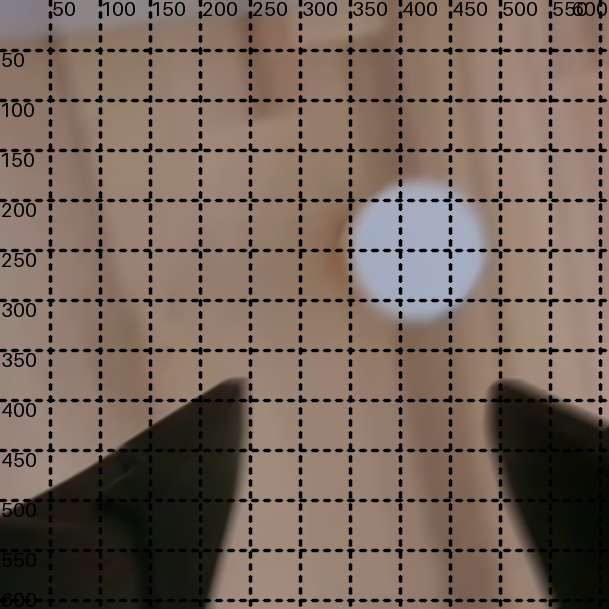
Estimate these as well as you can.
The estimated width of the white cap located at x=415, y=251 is 1.8 inches.
